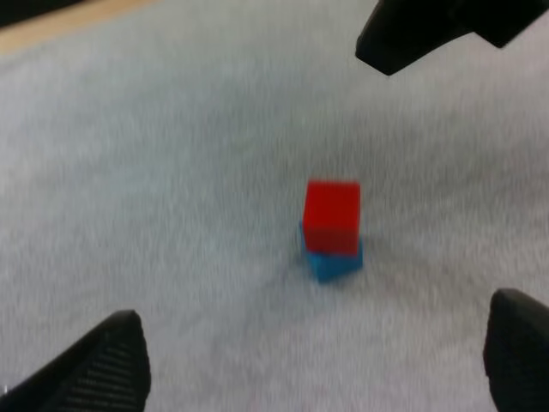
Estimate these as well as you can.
Query: Find the true width of the red cube located at 332,202.
Result: 3.5 cm.
Query: So how far away from us is the red cube located at 332,202 in this picture?
Result: 33.6 cm.
Query: What's the camera depth reading for the blue cube located at 328,268?
Result: 36.2 cm.
